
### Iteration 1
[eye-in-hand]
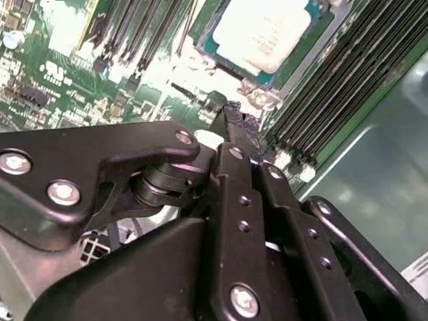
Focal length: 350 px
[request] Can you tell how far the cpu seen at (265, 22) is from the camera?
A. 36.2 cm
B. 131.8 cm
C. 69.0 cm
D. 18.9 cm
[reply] D. 18.9 cm
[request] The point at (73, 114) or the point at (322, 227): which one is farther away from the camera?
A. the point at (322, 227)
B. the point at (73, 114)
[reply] B. the point at (73, 114)

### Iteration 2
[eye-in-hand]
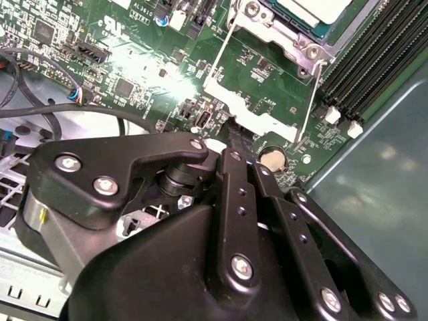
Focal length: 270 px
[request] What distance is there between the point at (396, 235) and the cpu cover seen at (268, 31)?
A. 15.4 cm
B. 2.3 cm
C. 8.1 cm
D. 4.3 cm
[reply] A. 15.4 cm
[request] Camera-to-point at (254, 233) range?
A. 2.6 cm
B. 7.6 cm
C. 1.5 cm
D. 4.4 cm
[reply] B. 7.6 cm
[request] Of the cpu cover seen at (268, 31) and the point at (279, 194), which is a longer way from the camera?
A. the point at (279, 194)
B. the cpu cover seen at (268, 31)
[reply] B. the cpu cover seen at (268, 31)

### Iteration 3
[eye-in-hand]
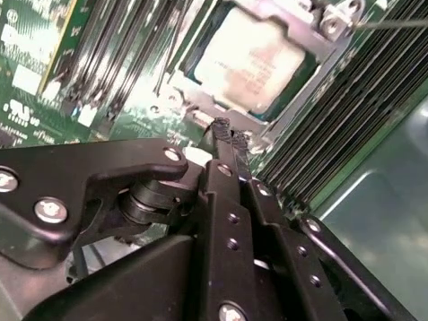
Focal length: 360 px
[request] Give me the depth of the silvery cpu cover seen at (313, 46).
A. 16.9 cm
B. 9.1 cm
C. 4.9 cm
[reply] A. 16.9 cm
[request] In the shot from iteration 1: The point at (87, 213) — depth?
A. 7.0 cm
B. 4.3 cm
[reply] A. 7.0 cm
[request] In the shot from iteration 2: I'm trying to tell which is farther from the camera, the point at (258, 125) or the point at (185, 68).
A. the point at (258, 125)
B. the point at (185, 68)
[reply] B. the point at (185, 68)

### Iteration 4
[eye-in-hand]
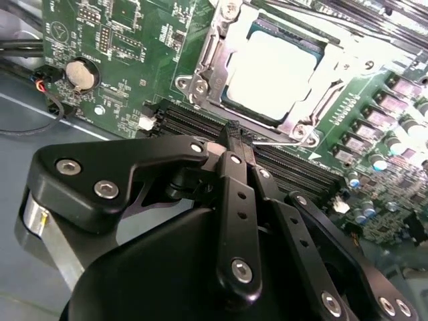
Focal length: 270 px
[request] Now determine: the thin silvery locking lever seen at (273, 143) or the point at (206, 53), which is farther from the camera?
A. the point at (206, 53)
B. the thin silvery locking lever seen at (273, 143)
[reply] B. the thin silvery locking lever seen at (273, 143)
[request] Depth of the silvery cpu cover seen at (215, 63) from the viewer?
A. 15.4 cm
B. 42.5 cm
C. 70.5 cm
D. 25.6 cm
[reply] A. 15.4 cm
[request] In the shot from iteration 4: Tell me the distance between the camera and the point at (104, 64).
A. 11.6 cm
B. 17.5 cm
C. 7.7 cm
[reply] B. 17.5 cm
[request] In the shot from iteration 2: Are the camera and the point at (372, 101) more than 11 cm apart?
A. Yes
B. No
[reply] A. Yes

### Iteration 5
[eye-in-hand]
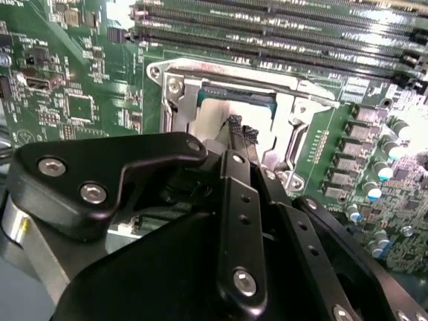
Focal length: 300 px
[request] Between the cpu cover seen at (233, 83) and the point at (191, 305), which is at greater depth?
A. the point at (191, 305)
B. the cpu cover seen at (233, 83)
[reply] B. the cpu cover seen at (233, 83)
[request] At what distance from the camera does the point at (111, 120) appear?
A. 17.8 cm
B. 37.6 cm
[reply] A. 17.8 cm
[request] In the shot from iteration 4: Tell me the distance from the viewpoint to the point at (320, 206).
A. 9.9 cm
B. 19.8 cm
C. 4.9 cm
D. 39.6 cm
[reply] B. 19.8 cm
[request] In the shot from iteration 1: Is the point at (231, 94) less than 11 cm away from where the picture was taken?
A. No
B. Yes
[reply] A. No

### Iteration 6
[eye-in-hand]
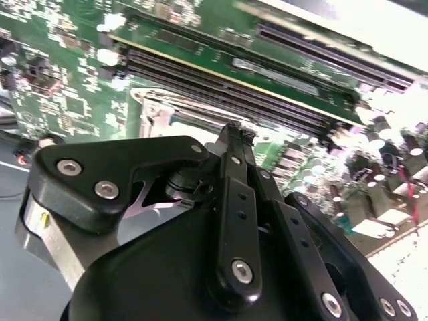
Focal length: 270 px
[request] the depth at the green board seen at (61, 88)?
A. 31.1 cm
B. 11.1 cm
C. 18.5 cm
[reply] C. 18.5 cm
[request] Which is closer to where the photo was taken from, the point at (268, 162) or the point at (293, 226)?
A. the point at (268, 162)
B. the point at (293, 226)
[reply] B. the point at (293, 226)
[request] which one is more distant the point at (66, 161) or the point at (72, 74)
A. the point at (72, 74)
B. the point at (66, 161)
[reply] A. the point at (72, 74)
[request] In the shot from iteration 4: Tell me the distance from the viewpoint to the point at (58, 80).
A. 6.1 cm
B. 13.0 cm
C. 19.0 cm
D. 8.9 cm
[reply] C. 19.0 cm
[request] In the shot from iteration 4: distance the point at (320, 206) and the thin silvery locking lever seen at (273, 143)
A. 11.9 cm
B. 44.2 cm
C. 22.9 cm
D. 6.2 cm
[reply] D. 6.2 cm
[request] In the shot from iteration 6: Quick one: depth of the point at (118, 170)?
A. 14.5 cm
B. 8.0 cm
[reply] B. 8.0 cm
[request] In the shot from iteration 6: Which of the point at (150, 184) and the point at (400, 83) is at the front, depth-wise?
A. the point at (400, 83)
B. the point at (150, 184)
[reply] B. the point at (150, 184)
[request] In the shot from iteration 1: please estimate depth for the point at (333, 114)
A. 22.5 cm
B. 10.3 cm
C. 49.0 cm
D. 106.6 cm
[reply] A. 22.5 cm
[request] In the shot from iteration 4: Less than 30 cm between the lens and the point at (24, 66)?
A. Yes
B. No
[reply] A. Yes
